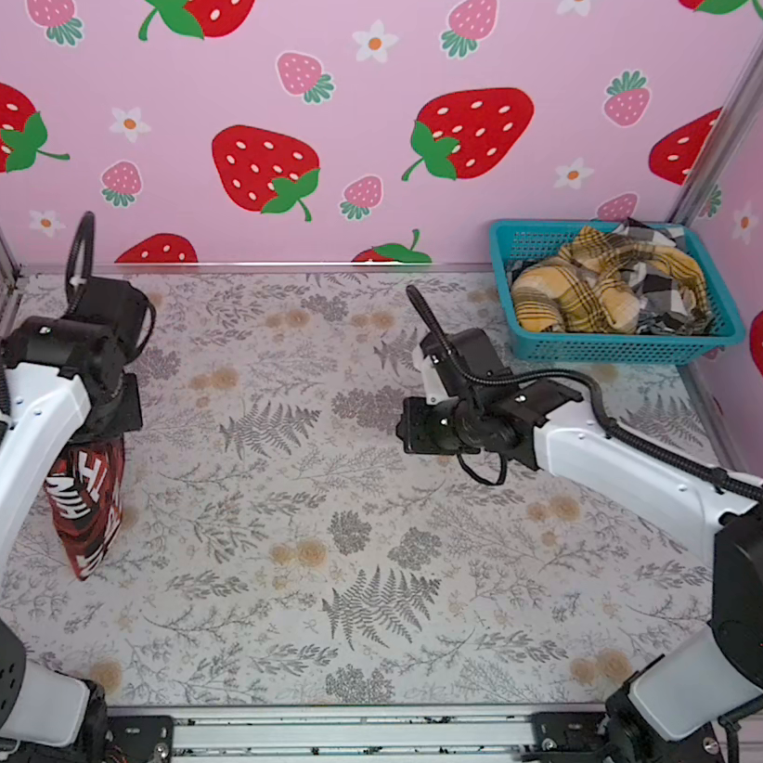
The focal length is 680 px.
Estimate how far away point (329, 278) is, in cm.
122.6
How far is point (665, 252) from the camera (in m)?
1.109
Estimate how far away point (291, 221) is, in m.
1.181
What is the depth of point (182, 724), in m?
0.783
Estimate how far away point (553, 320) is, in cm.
102.9
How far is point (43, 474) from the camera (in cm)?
51.7
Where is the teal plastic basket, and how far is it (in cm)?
(571, 286), 106.1 cm
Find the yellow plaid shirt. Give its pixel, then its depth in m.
(597, 285), 1.076 m
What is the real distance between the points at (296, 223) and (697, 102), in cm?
64.6
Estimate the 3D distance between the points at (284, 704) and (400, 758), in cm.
14.1
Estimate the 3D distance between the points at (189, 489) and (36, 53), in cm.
64.9
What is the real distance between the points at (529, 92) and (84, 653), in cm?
98.3
